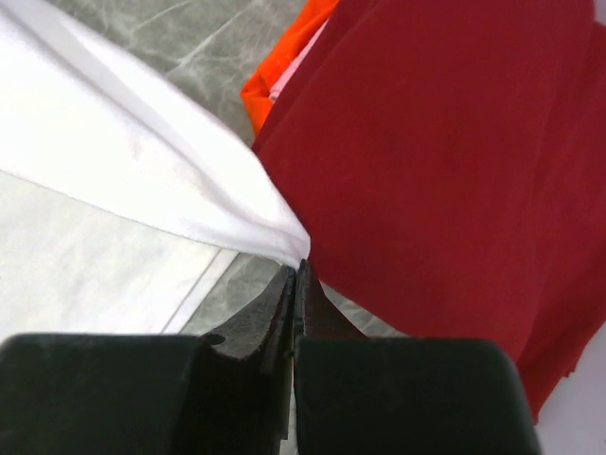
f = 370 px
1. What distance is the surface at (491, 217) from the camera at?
Seen from the camera, the surface at (491, 217) lies at a depth of 18.6 centimetres.
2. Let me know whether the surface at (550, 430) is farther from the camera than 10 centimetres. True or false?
true
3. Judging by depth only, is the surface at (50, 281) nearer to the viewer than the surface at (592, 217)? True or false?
true
